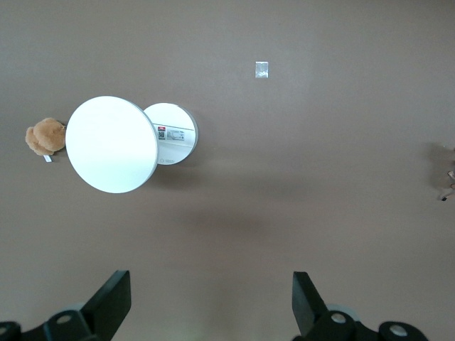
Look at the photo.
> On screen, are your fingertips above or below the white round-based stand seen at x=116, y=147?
below
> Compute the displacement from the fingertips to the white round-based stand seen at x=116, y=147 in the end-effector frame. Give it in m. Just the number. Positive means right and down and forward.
(-0.126, -0.079, 0.172)
